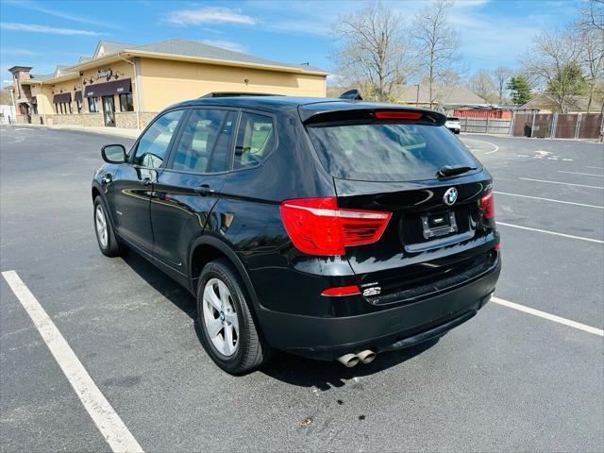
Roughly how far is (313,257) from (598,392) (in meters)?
2.17

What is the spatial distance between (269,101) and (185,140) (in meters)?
0.92

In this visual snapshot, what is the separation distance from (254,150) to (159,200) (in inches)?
47.9

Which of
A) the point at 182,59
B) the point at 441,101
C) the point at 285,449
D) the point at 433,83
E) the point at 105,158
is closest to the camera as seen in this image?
the point at 285,449

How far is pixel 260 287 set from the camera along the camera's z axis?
2504 mm

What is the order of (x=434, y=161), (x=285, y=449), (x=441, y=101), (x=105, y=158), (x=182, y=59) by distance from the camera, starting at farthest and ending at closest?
(x=441, y=101)
(x=182, y=59)
(x=105, y=158)
(x=434, y=161)
(x=285, y=449)

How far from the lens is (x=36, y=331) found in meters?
3.49

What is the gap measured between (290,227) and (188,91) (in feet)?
110

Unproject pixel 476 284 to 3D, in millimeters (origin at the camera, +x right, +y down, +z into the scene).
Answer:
(1109, 370, 2797)

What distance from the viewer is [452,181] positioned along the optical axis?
2664mm

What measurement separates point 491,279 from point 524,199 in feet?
25.3

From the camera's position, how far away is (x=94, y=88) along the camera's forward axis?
38.2 meters

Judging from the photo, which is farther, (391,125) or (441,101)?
(441,101)

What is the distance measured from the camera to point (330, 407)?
104 inches

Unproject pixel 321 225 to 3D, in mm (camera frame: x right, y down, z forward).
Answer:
(99, -7, 2238)

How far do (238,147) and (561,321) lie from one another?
3.16 metres

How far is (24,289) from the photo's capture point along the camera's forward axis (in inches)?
170

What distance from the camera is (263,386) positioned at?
2844mm

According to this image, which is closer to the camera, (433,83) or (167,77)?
(167,77)

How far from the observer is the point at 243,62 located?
34.3m

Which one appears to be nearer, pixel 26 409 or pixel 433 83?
pixel 26 409

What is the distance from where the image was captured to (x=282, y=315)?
2424 millimetres

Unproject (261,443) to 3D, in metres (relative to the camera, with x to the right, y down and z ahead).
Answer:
(-0.21, 1.16, 2.35)
